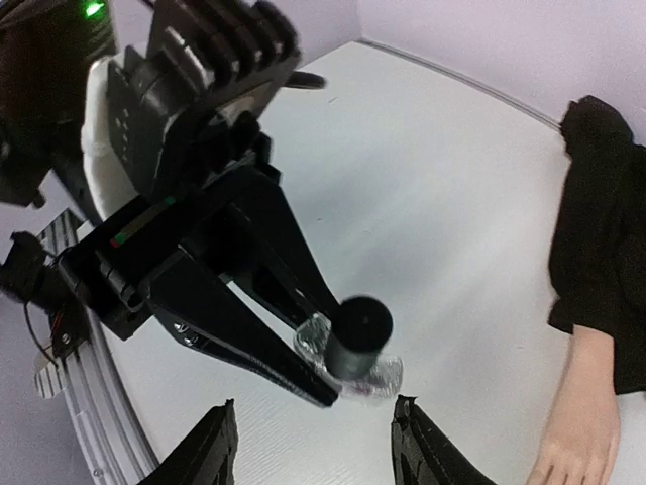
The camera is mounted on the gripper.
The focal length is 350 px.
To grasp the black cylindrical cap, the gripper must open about 1.5 cm.
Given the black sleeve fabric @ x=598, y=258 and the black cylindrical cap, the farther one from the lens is the black sleeve fabric.
